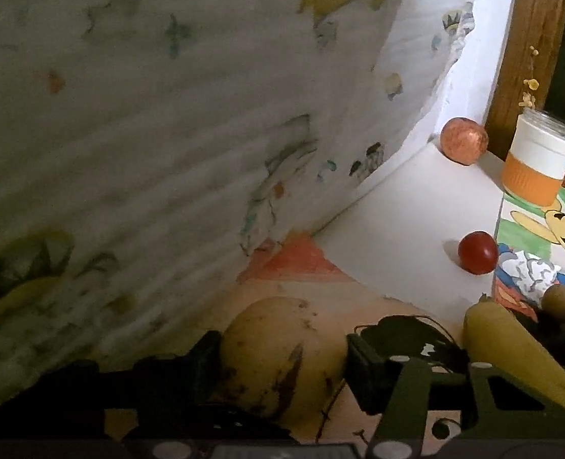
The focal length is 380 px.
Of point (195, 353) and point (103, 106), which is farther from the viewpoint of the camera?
point (195, 353)

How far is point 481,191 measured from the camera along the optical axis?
0.386m

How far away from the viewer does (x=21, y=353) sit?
66 millimetres

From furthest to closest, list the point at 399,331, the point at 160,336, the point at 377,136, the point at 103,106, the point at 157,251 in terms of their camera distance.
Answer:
the point at 377,136 > the point at 399,331 > the point at 160,336 > the point at 157,251 > the point at 103,106

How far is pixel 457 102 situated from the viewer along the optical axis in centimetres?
48.2

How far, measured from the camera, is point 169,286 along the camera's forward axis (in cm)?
10.9

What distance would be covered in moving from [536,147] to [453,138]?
11.2 centimetres

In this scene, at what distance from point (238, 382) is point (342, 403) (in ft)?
0.192

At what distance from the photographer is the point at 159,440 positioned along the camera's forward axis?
0.195ft

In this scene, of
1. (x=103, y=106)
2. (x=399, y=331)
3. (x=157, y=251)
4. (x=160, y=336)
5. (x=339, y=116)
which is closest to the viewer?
(x=103, y=106)

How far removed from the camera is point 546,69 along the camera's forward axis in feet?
1.259

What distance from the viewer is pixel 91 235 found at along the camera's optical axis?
7.4 cm

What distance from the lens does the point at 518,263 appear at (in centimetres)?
26.9

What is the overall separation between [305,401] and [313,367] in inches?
0.52

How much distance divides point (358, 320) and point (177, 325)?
0.107 m

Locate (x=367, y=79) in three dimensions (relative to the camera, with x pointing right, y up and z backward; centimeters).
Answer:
(4.4, 7.8, -18.1)

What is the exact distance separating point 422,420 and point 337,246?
7.28 inches

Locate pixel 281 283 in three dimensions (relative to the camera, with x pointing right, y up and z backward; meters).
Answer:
(0.000, -0.029, -0.202)

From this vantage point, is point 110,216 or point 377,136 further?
point 377,136

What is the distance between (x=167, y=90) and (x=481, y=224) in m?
0.323

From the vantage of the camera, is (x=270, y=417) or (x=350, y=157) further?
(x=350, y=157)

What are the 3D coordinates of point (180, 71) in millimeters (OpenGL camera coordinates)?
(-22, 35, -76)

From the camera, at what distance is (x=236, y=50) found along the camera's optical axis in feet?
0.285
